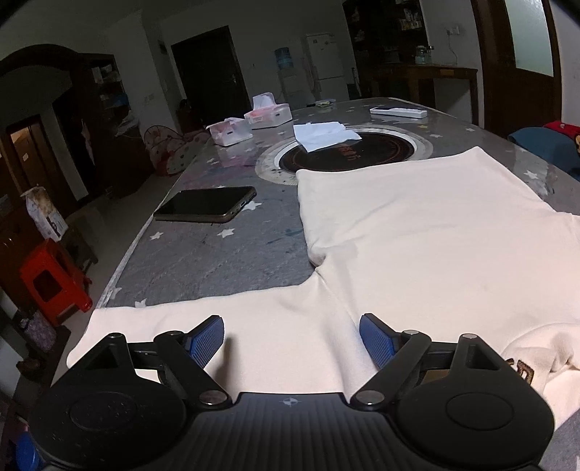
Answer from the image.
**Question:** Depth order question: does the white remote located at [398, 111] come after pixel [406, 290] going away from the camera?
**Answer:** Yep.

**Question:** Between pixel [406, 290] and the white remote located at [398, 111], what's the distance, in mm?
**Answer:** 579 millimeters.

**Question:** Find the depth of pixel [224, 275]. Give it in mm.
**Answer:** 234 millimeters.

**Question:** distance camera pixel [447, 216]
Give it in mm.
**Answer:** 220 millimeters.

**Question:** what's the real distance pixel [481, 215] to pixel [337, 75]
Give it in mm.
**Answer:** 4520 millimeters.

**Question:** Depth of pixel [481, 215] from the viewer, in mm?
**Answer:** 209 millimeters.

